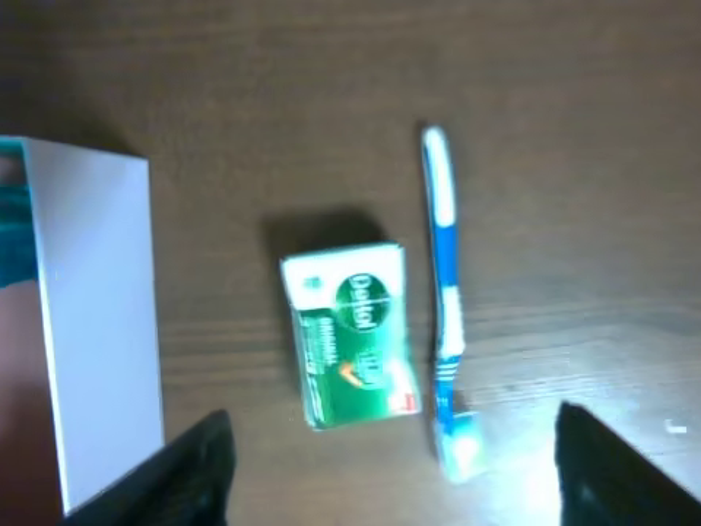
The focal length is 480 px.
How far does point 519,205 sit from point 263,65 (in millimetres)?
150

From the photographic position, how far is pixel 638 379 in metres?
0.264

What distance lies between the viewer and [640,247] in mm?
253

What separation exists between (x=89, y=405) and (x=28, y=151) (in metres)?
0.100

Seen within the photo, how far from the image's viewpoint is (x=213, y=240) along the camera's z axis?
0.249 m

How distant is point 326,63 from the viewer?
23.8 centimetres

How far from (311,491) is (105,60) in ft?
0.822

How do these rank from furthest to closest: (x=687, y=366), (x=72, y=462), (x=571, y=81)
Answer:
1. (x=687, y=366)
2. (x=571, y=81)
3. (x=72, y=462)

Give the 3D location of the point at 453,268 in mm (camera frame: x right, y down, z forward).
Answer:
(54, 3, 245)

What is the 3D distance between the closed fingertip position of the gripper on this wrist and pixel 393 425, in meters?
0.181

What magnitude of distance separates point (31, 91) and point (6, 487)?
0.208 meters

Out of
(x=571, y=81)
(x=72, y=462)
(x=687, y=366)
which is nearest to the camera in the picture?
(x=72, y=462)

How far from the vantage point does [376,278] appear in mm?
225

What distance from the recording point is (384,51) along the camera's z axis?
23.8cm

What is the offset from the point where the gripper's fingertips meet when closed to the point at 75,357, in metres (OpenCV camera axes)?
(-0.107, 0.000, 0.087)

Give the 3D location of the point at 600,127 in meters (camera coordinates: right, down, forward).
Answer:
(0.135, -0.073, 0.245)

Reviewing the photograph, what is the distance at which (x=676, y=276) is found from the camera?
256 millimetres

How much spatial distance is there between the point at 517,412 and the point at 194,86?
0.246 m

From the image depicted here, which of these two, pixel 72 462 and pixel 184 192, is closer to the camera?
pixel 72 462

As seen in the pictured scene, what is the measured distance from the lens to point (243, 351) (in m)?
0.258

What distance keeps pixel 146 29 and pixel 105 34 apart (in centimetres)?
1.9

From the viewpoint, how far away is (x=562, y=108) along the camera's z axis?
24.3 cm

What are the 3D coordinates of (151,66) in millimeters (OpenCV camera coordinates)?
(-97, -97, 237)

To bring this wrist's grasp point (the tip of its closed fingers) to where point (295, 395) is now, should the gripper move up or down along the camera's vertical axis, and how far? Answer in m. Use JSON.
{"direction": "down", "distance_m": 0.038}

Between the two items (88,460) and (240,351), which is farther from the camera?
(240,351)

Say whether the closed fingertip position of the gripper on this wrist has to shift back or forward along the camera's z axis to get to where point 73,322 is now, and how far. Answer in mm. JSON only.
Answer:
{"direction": "forward", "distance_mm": 84}

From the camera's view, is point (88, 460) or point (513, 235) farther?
point (513, 235)
